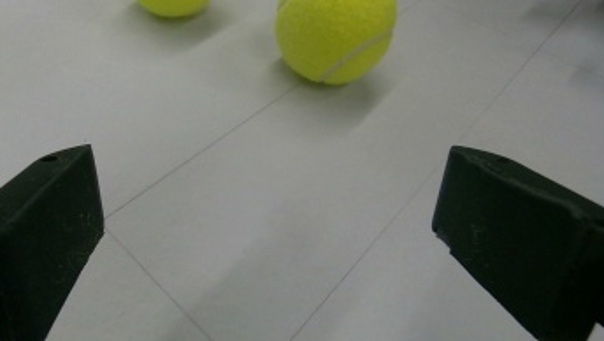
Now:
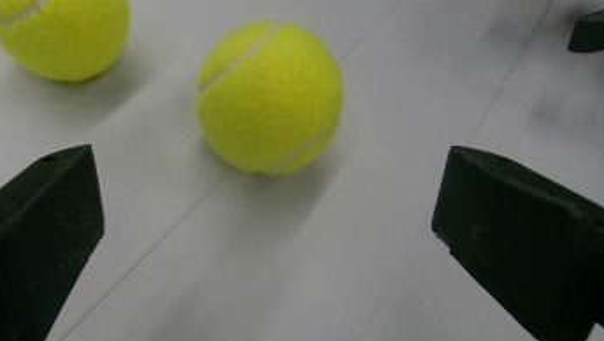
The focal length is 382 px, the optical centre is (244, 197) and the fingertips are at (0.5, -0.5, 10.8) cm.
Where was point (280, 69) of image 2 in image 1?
out of view
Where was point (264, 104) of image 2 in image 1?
[334, 4]
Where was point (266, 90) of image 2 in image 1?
out of view
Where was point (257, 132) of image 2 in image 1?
[327, 29]
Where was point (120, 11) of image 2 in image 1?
out of view
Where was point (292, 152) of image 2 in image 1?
[354, 49]
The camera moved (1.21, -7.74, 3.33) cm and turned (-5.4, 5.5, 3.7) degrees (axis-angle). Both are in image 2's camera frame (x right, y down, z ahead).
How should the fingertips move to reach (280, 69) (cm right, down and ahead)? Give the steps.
Match in image 1: out of view, so can't triangulate
Depth by eye ≈ 14.3 cm
Right of the camera = (x - centre x) · depth / focal length = (280 - 244) · 14.3 / 382 = 1.3 cm
Down from the camera = (y - centre y) · depth / focal length = (69 - 197) · 14.3 / 382 = -4.8 cm
From the fingertips = (right, down, depth) - fingertips = (1.3, -4.8, 14.3) - (0.5, -0.5, 10.8) = (0.8, -4.3, 3.5) cm
Is that point where the fingertips would close? no
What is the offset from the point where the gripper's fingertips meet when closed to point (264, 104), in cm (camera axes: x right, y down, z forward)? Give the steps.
Match in image 1: (334, 4)
Lens distortion: small
Without the rotation = (334, 4) rotated by (5.4, -5.5, -3.7) degrees = (286, -44)
Shift in y = -44 - 104 = -148 px
Pixels from centre = -44 - 197 = -241 px
Depth = (focal length · move down - pixels from centre · move ahead) / shift = (382 · (-7.74) - (-241) · 3.33) / (-148) = (-2956.68 - (-802.53)) / (-148) = -2154.15 / (-148) = 14.6 cm
Right of the camera = (x - centre x) · depth / focal length = (264 - 244) · 14.6 / 382 = 0.8 cm
Down from the camera = (y - centre y) · depth / focal length = (104 - 197) · 14.6 / 382 = -3.6 cm
From the fingertips = (right, down, depth) - fingertips = (0.8, -3.6, 14.6) - (0.5, -0.5, 10.8) = (0.3, -3.1, 3.8) cm
Is that point where the fingertips would close? no
